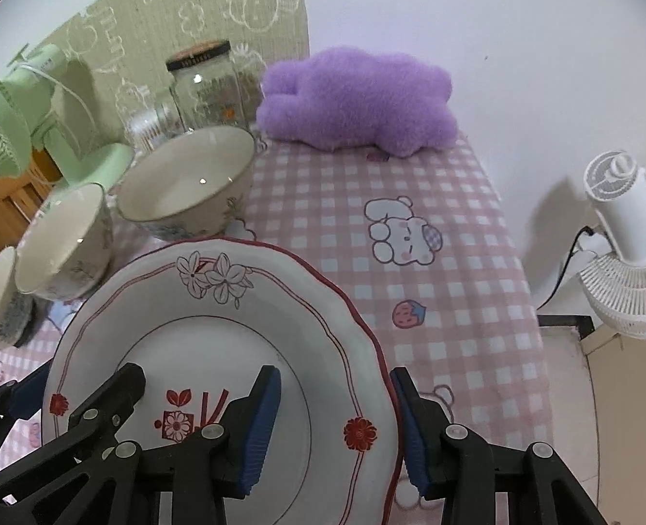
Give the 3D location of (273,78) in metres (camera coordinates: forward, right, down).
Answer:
(0.306, -0.060, -0.223)

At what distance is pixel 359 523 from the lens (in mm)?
66

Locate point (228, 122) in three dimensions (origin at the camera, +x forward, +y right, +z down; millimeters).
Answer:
(296, -105, -158)

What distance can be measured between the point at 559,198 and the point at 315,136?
0.48 metres

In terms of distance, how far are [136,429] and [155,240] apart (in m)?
0.20

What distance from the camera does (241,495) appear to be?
55 millimetres

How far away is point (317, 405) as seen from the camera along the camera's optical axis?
3.95 inches

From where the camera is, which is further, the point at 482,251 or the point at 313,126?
the point at 313,126

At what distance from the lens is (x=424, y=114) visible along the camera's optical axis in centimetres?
27.5

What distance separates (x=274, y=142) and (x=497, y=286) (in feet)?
0.95

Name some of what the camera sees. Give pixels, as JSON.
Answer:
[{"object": "white fan", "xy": [645, 253]}]

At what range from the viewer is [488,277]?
0.22 m

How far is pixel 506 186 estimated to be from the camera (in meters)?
0.44

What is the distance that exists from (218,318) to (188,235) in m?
0.10

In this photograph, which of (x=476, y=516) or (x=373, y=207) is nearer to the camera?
(x=476, y=516)

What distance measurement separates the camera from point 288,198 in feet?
0.91

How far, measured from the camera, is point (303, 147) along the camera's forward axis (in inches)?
13.01

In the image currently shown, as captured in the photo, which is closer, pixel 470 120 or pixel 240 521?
pixel 240 521
